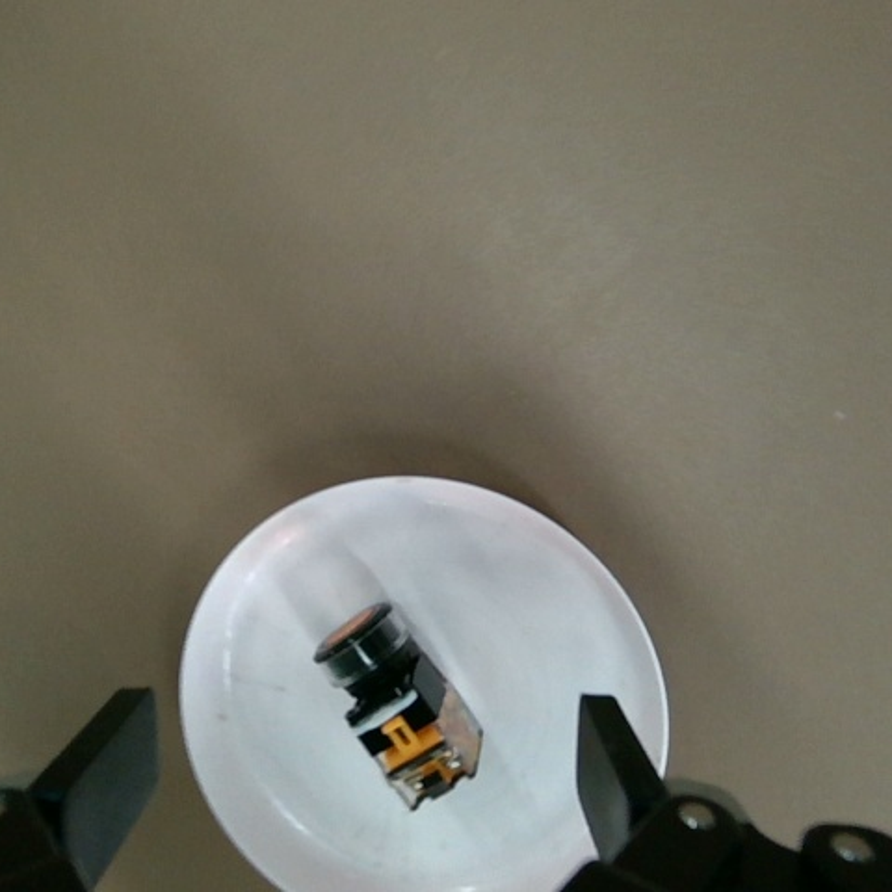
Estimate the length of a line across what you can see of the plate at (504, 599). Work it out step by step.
Actual span ≈ 18.2 cm
Edge pixels: (181, 684), (662, 684)
Apparent span = 662 - 181 = 481 px
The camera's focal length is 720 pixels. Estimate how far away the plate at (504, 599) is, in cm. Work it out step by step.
Distance = focal length × actual span / apparent span = 720 × 18.2 / 481 = 27.2 cm
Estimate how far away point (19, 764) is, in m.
0.315
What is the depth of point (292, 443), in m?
0.281
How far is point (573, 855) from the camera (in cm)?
27.3
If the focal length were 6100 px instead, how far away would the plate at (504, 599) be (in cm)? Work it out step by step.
Distance = focal length × actual span / apparent span = 6100 × 18.2 / 481 = 230.8 cm
